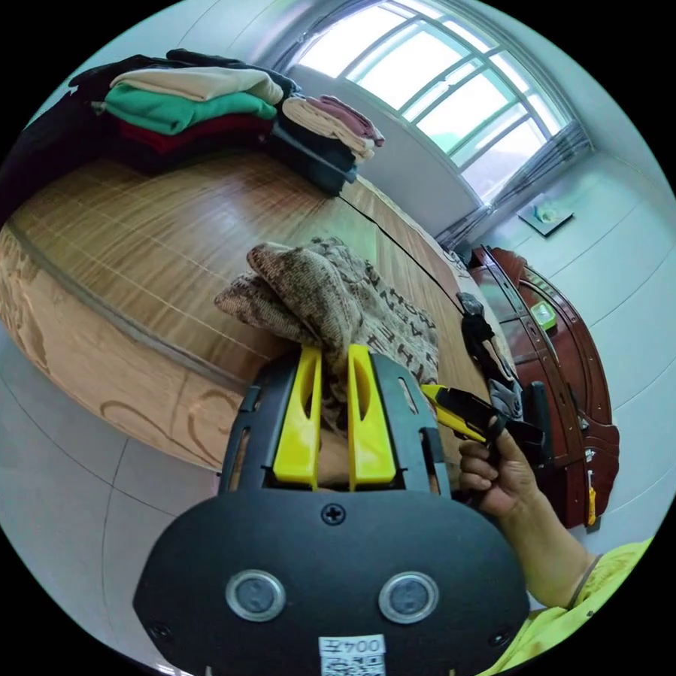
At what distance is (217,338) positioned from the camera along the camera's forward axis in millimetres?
200

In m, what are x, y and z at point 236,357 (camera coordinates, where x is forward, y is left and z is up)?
(0.202, 0.104, -0.019)

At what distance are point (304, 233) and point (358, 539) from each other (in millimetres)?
461

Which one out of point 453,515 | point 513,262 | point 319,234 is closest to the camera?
point 453,515

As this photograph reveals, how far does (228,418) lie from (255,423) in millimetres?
129

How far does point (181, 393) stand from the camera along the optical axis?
154 millimetres

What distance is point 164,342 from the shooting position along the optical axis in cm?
16.2

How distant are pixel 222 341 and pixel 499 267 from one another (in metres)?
2.264

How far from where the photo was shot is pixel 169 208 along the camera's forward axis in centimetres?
23.3

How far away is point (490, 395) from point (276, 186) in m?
0.997

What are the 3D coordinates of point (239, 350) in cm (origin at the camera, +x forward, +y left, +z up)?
(20.7, 10.3, -1.3)

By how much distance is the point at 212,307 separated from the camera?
0.697ft

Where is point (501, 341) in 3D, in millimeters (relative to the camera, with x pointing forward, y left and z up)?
(1052, -979, -5)

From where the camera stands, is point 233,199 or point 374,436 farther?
point 233,199

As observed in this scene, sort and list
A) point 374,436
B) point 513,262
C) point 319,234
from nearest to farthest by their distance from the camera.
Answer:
point 374,436 < point 319,234 < point 513,262

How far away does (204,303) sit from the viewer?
0.683ft

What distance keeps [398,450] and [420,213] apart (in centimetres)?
263.9

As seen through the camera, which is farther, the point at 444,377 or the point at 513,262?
the point at 513,262

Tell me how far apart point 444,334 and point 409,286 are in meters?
0.184

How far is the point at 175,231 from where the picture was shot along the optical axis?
0.736ft

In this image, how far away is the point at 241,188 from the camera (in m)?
0.368

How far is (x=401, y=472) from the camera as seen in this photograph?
5.9 centimetres

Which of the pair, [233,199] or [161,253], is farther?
[233,199]
